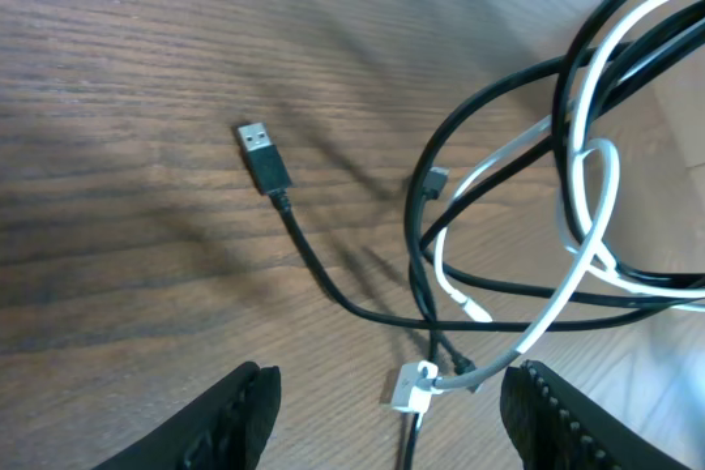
Input: Which way would a fan aimed from the white plug at pixel (410,397) at the black USB plug at pixel (263,158) push the air, left or right as seen by the camera?
(a) right
(b) left
Output: (b)
Input: Reading this image like a line of Arabic text, which would you reach first, the white plug at pixel (410,397) or the black USB plug at pixel (263,158)?
(a) the white plug
(b) the black USB plug
Output: (a)
